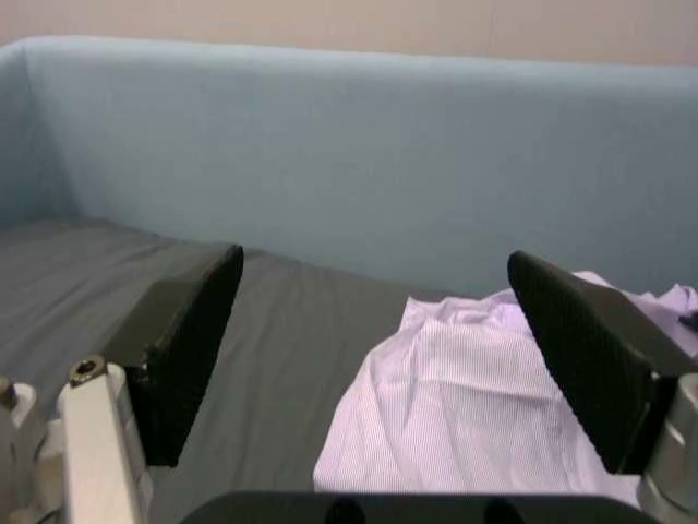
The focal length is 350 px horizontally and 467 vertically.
Input: Who's farther from the camera here, the shirt located at (x=469, y=415) or the point at (x=49, y=186)?
Output: That's the point at (x=49, y=186).
Input: Who's farther from the camera here, the point at (x=218, y=205) or the point at (x=52, y=274)?
Output: That's the point at (x=218, y=205).
Input: Who's farther from the camera here, the point at (x=153, y=109) or the point at (x=335, y=418)?
Output: That's the point at (x=153, y=109).
Input: Who's farther from the camera here, the point at (x=627, y=432) or the point at (x=484, y=44)?
Output: That's the point at (x=484, y=44).
